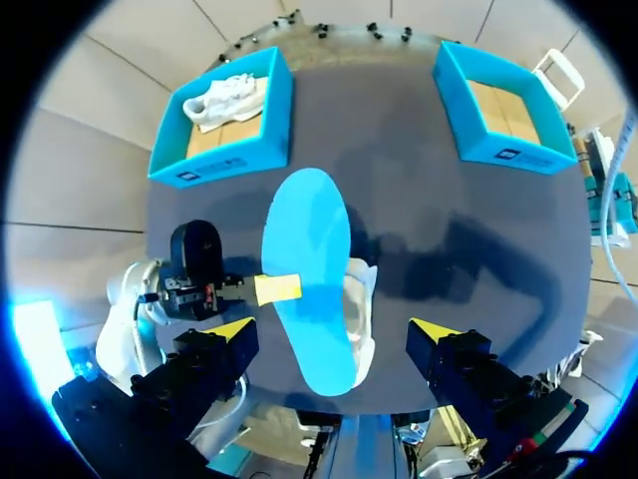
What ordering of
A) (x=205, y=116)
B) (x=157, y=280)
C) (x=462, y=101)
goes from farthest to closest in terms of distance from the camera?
(x=205, y=116)
(x=462, y=101)
(x=157, y=280)

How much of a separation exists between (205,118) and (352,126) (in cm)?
40.2

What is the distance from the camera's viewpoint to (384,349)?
1.384 ft

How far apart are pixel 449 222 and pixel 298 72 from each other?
1.913ft

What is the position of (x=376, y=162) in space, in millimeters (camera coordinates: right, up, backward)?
(95, 183, -429)

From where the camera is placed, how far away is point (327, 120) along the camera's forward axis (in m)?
0.445

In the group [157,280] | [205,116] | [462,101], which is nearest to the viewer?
[157,280]

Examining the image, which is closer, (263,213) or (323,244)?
(323,244)

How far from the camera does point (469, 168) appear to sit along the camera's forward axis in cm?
39.7

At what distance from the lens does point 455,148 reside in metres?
0.402

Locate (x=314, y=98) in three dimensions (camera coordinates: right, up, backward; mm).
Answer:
(-48, 385, -451)

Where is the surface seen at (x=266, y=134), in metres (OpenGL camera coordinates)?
(-0.121, 0.204, -0.332)

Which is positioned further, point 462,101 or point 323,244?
point 462,101

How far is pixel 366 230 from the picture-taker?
43.1 cm

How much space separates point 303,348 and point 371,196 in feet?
1.099

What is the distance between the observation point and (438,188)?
1.343 feet

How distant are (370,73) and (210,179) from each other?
1.719 feet

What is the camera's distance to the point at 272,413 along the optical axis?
1267 millimetres

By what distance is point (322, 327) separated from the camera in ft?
0.621

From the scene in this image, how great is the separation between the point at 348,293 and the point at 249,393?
0.449 m

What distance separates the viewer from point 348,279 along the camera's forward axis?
386 mm

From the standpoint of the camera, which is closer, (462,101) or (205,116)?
(462,101)

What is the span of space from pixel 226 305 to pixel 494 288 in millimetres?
534
